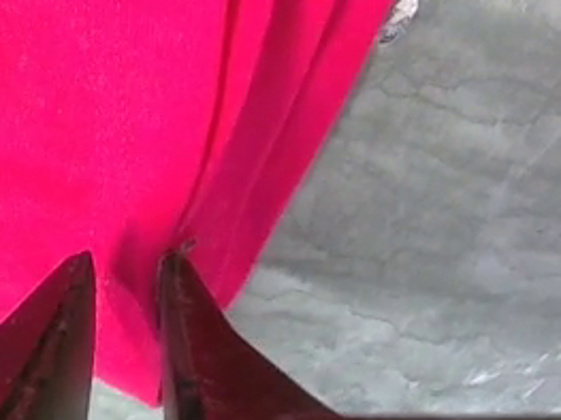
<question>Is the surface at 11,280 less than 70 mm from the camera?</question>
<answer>no</answer>
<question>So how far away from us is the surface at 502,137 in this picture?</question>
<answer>14.0 cm</answer>
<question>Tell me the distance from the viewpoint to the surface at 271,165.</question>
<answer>14.6 cm</answer>
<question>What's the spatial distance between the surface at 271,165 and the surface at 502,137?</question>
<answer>3.7 cm</answer>
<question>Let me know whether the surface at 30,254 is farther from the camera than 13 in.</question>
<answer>no</answer>
